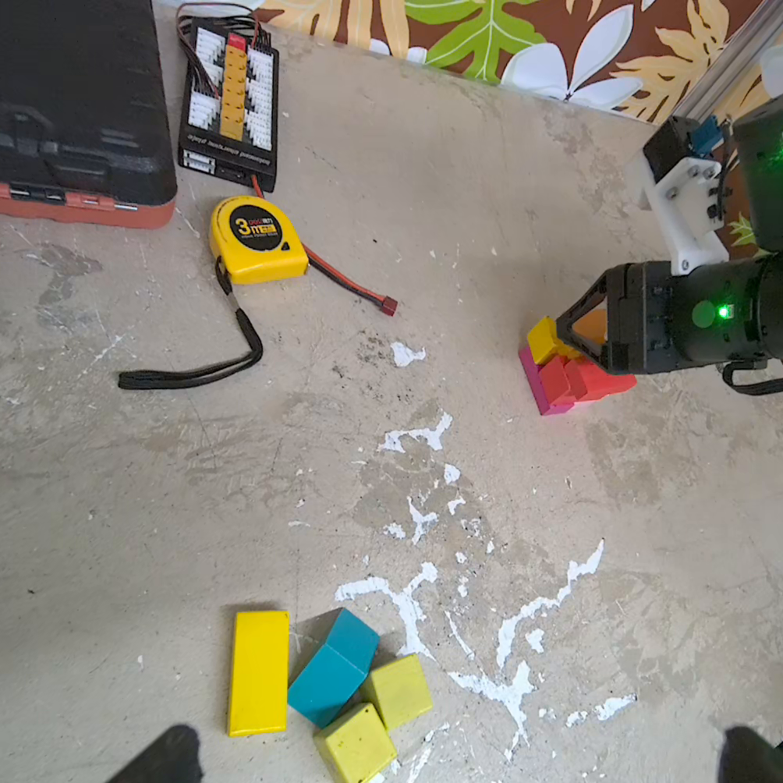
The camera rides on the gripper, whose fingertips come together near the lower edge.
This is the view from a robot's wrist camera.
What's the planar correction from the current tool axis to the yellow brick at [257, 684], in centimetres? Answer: The gripper should go 10.4 cm left and 13.5 cm down.
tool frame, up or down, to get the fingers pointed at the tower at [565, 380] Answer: For pointing at the tower at [565, 380], the required vertical shift in the gripper's frame is down.
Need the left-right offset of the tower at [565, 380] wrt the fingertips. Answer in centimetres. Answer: It comes to 9.1 cm right.
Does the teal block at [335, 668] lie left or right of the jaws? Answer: It's left for the teal block at [335, 668].
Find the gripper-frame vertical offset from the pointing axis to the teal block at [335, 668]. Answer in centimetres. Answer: For the arm to point straight at the teal block at [335, 668], its up/down shift in the gripper's own frame is 13.9 cm down.
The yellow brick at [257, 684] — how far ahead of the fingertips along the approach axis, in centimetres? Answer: About 14.0 cm.
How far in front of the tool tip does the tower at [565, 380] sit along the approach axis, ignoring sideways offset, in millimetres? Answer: Approx. 348 mm.
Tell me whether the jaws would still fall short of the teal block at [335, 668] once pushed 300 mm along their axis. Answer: Nope.
